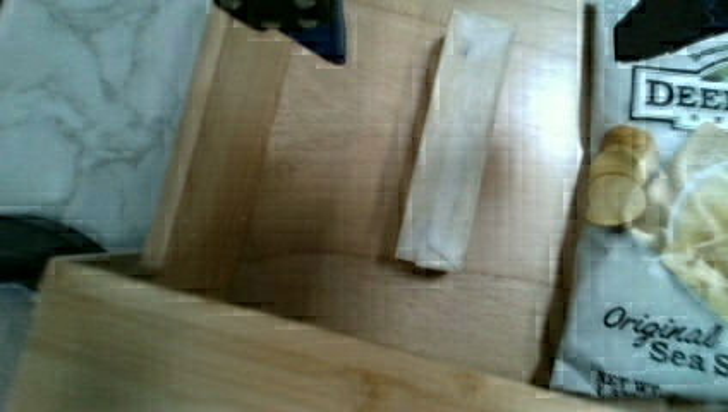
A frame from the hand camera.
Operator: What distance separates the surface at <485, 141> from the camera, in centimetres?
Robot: The camera is 24.2 cm from the surface at <485, 141>.
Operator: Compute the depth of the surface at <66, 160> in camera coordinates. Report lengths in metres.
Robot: It's roughly 0.322 m from the lens.
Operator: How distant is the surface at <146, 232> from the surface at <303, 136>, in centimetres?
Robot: Best guess: 11.7 cm.
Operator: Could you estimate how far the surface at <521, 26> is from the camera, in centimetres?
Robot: The depth is 27.4 cm.
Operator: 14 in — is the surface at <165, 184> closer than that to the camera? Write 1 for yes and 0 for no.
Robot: 1
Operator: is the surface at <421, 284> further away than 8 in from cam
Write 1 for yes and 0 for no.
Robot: 1
